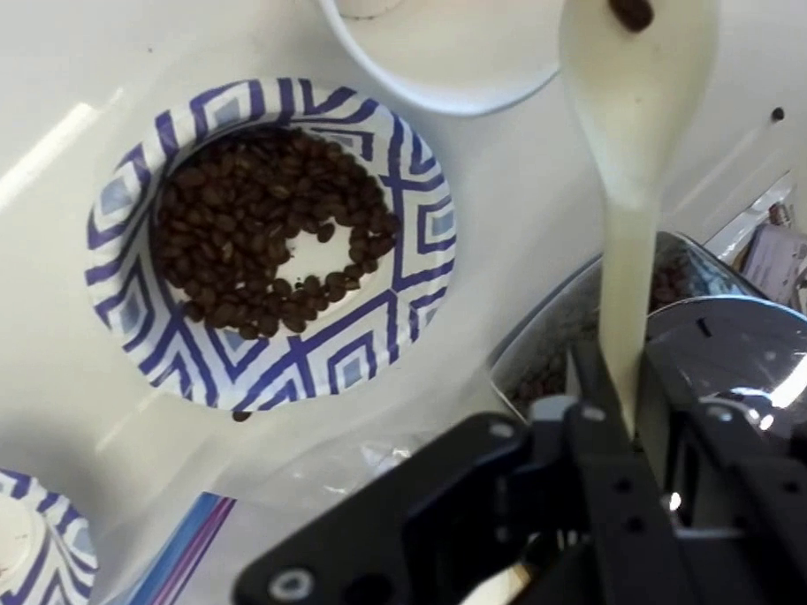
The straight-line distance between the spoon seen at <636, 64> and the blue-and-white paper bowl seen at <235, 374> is 230 millimeters.
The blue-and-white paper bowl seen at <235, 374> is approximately 147 millimeters in width.
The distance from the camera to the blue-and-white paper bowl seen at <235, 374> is 296 millimeters.
